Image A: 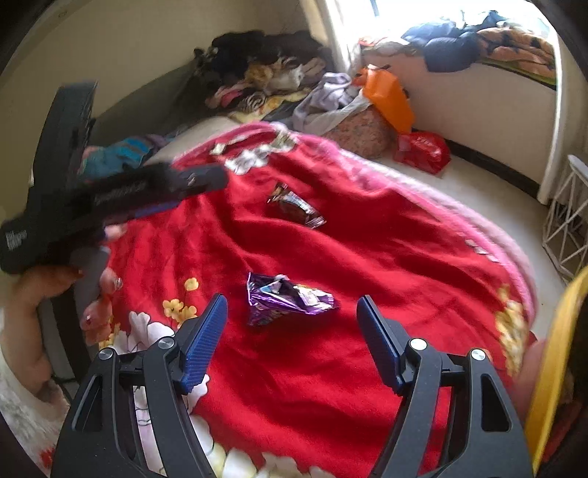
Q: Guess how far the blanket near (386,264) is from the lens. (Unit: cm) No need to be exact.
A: 19 centimeters
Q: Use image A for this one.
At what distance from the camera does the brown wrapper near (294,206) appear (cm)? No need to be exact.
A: 24 centimeters
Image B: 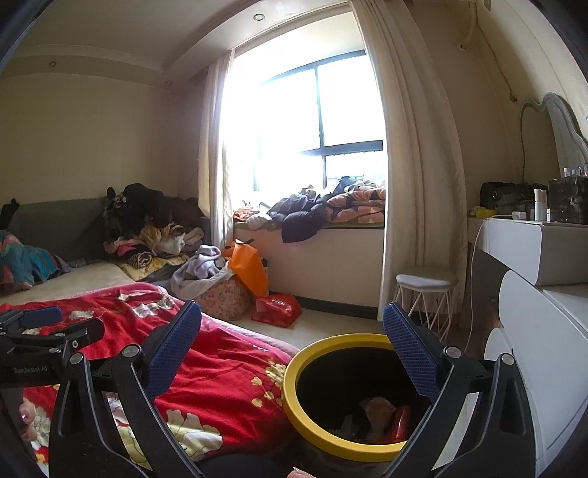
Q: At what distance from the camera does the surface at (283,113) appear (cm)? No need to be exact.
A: 245 centimeters
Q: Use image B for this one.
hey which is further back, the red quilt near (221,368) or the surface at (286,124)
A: the surface at (286,124)
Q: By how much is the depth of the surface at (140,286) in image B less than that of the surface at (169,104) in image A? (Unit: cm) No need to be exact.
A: 73 centimeters
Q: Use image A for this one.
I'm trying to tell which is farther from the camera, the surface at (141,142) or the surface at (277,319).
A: the surface at (141,142)
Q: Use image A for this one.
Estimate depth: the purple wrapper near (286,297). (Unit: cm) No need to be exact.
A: 16 centimeters
